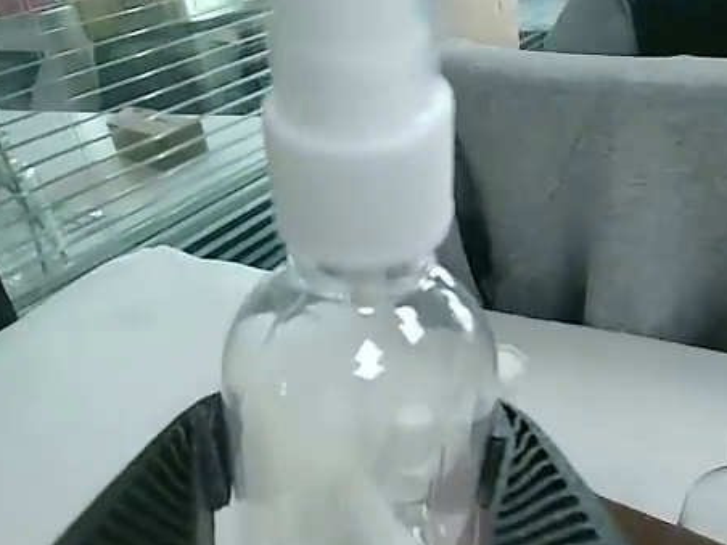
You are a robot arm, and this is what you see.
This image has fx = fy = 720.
Question: Which is farther out, the grey upholstered seat at 673,193 or the surface at 108,312?
Answer: surface at 108,312

Question: How far away does the surface at 661,479 sit from the point where this was shot? I need it in centimeters. Just the number.
Answer: 37.9

Question: From this vantage point, how far off is the surface at 2,444? I need it in centimeters. Just the number.
Answer: 47.7

Question: Quick one: depth of the surface at 692,307? I need it in centimeters. Just the number.
Answer: 48.9

Question: Next, the distance between the surface at 637,460 and the grey upholstered seat at 673,193. I need it in centimeters. Just the number.
Answer: 17.3

Question: How far away does the surface at 637,460 sit from the point where this was shot? I need it in centimeters. Just the number.
Answer: 39.2

